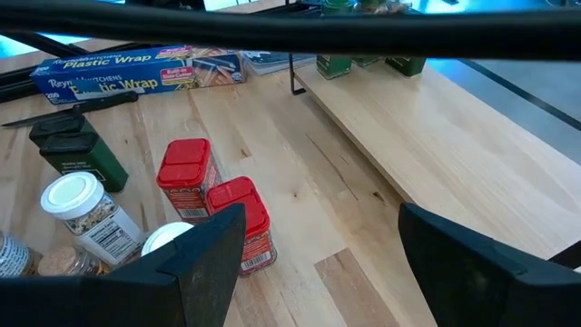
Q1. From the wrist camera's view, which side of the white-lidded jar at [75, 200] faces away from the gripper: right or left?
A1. left

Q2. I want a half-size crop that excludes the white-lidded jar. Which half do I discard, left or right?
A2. left

